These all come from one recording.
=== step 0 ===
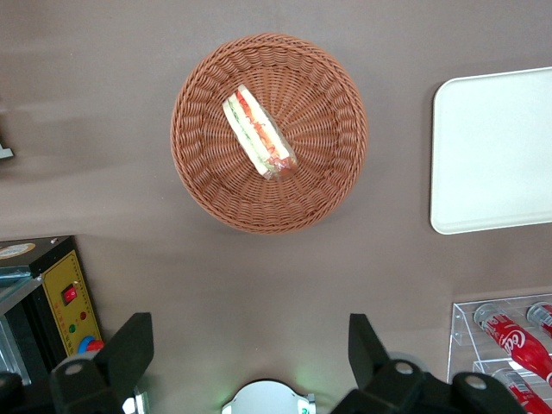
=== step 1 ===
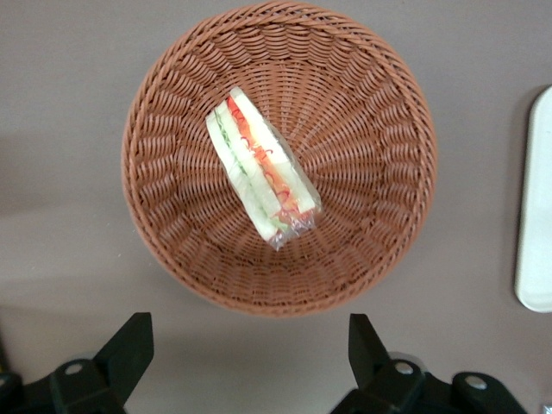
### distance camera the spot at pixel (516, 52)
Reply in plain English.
Roughly 33.7 cm.

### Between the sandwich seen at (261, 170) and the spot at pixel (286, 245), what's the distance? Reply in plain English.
My estimate is 13.2 cm.

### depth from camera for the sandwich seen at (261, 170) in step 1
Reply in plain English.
26.3 cm, roughly.

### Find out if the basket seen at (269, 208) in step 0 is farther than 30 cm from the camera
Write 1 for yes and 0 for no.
1

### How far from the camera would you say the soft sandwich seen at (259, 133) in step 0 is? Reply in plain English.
Approximately 45.0 cm.

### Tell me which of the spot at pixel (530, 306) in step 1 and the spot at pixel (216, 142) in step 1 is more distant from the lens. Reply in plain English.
The spot at pixel (530, 306) in step 1 is farther.

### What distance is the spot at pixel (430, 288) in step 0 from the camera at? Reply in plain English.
Approximately 64.8 cm.

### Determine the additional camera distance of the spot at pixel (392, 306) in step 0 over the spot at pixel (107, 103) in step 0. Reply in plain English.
13.1 cm behind.

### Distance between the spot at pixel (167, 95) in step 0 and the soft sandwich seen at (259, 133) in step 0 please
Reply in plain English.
It comes to 18.4 cm.

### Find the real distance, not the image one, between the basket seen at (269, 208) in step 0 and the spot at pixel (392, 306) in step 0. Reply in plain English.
The distance is about 31.9 cm.

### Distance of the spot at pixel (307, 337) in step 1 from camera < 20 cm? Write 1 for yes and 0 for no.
0

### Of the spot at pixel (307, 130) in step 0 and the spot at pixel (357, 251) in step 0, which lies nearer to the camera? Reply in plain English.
That's the spot at pixel (307, 130) in step 0.

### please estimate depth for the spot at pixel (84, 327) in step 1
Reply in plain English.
About 41.1 cm from the camera.

